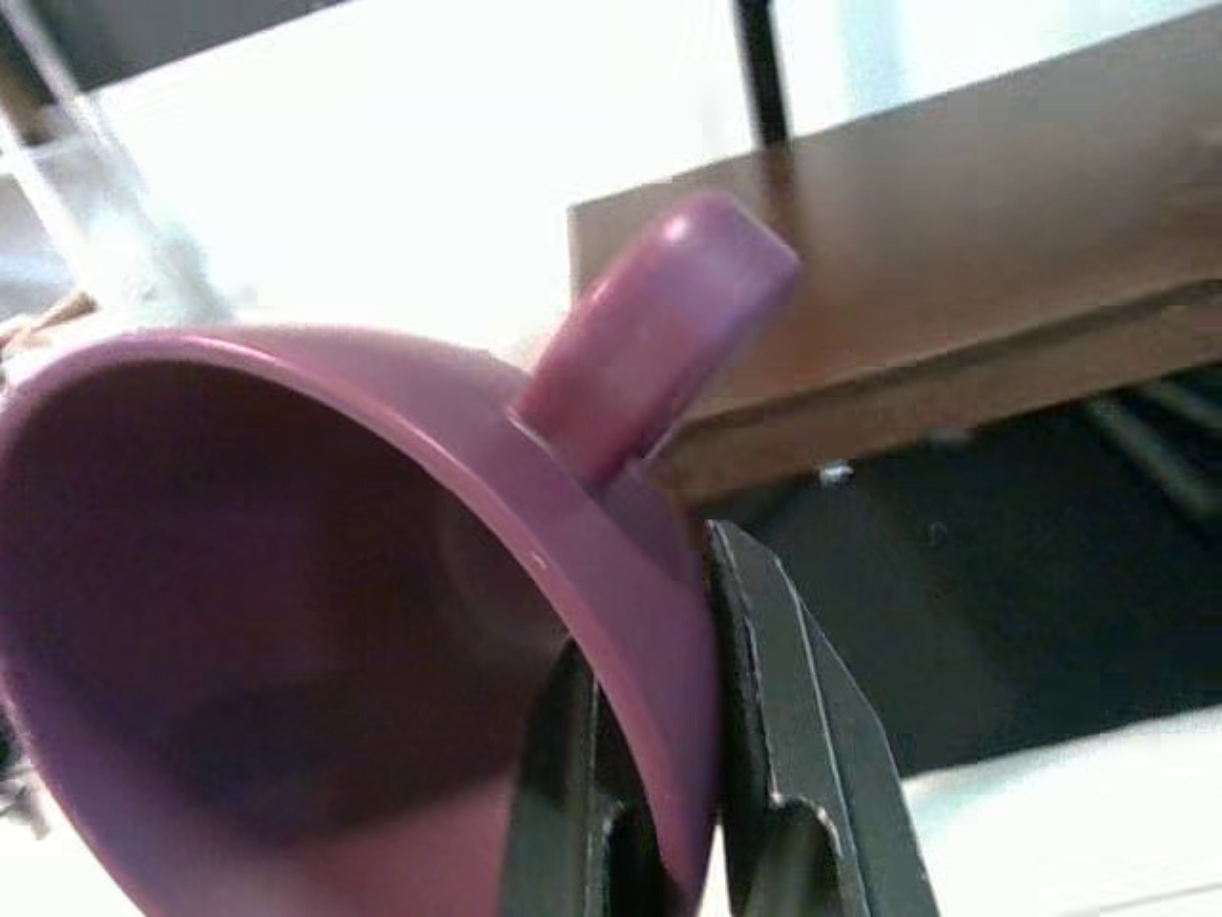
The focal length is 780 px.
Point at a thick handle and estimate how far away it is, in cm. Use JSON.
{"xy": [646, 335], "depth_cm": 6.2}
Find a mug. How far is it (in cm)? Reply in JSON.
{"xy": [308, 558], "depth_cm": 10.9}
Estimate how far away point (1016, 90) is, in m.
0.801
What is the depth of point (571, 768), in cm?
6.4
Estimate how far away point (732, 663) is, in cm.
7.2
